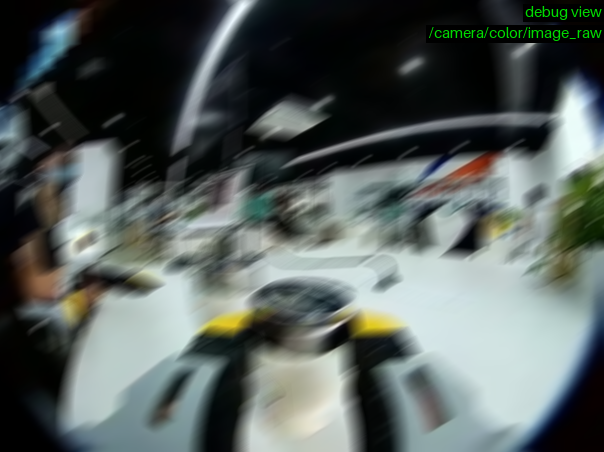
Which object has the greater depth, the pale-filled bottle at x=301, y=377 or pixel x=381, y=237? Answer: Of the pale-filled bottle at x=301, y=377 and pixel x=381, y=237, the camera is farther from pixel x=381, y=237.
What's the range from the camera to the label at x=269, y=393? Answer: By my estimate, the label at x=269, y=393 is 8.4 centimetres from the camera.
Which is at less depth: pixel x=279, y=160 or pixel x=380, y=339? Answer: When pixel x=279, y=160 and pixel x=380, y=339 are compared by distance to the camera, the closer is pixel x=380, y=339.
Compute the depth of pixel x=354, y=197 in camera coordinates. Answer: Pixel x=354, y=197 sits 565.9 centimetres from the camera.
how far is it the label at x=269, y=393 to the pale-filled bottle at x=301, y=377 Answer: The distance from the label at x=269, y=393 to the pale-filled bottle at x=301, y=377 is 2.8 centimetres.
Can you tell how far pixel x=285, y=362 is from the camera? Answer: In camera coordinates, pixel x=285, y=362 has a depth of 8.1 centimetres.
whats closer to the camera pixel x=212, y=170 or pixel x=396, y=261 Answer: Weighing pixel x=212, y=170 against pixel x=396, y=261 for camera distance, the nearer is pixel x=396, y=261.
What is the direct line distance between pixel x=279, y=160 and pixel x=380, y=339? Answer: Pixel x=380, y=339 lies at a distance from pixel x=279, y=160 of about 211.7 centimetres.
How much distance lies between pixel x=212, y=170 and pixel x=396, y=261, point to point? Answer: distance from pixel x=212, y=170 to pixel x=396, y=261 is roughly 610.9 centimetres
